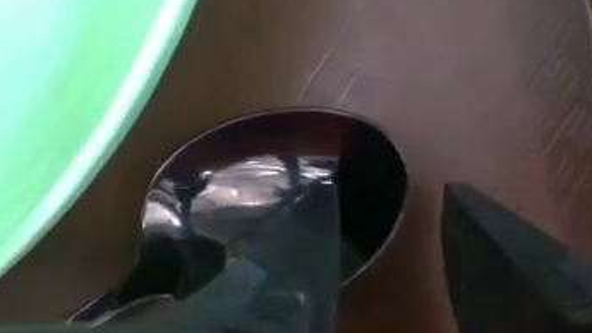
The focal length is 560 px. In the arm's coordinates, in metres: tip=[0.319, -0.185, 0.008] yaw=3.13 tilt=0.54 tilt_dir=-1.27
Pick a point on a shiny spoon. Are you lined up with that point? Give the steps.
Shiny spoon: pixel (273, 186)
Spot straight below the gripper: (391, 203)
Offset right in the picture ≈ -0.027 m
Offset up in the picture ≈ 0.004 m
Picture right, in the arm's axes = (cos(yaw), sin(yaw)) = (cos(3.13), sin(3.13)) = (-1.000, 0.012)
Picture up, in the arm's axes = (-sin(yaw), cos(yaw)) = (-0.012, -1.000)
Move = offset right * picture right + offset up * picture up = -0.027 * (-1.000, 0.012) + 0.004 * (-0.012, -1.000) = (0.027, -0.004) m
Target = tip + move = (0.319, -0.185) + (0.027, -0.004) = (0.346, -0.189) m
Length of the move = sqrt(0.027^2 + (-0.004)^2) = 0.027 m
Lined up (within 0.02 m)? 0.027 >= 0.02, so no
